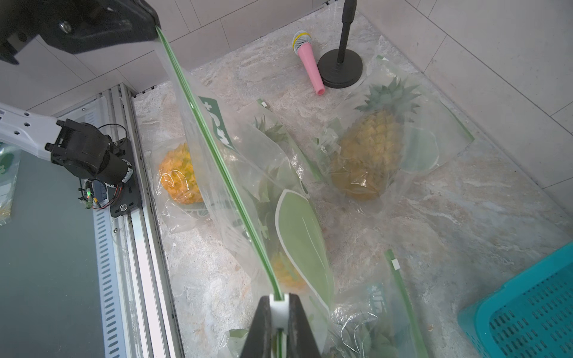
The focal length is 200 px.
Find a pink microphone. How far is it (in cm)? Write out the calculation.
Position in the image: (301, 40)
Endpoints: (298, 31), (315, 91)
Size in the image = √((315 − 298)² + (91 − 31)²) = 62 px
Physical size ≈ 15.8 cm
Depth = focal length × physical size / size in the image = 200 × 15.8 / 62 = 51.0 cm
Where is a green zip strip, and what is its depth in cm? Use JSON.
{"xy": [418, 341], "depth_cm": 32.3}
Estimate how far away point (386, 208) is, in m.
0.400
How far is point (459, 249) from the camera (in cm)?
36.0
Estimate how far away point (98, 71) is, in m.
0.592
